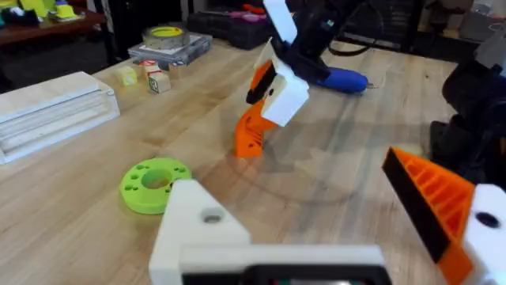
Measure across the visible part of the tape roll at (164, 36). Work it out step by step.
Real span ≈ 10.7 cm
Opposite edges: (143, 38), (188, 38)
Apparent span = 188 − 143 = 45 px
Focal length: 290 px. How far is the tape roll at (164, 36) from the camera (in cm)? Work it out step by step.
Distance from the camera = focal length × real span ÷ apparent span = 290 × 10.7 ÷ 45 = 69.0 cm
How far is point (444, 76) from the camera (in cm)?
72.4
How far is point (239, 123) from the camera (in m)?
0.42
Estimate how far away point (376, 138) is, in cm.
49.8
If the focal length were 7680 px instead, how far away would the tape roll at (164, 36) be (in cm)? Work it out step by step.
Distance from the camera = focal length × real span ÷ apparent span = 7680 × 10.7 ÷ 45 = 1826.1 cm
